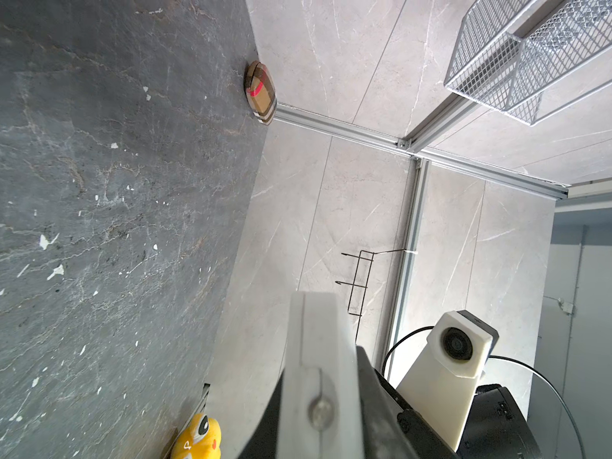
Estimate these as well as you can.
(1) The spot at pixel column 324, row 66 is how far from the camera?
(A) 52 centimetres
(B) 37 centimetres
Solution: (A)
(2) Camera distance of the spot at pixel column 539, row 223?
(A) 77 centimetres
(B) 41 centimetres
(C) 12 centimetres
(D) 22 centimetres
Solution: (A)
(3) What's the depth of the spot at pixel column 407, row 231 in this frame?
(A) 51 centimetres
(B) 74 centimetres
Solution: (B)
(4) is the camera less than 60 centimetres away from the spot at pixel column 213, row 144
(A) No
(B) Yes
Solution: (B)
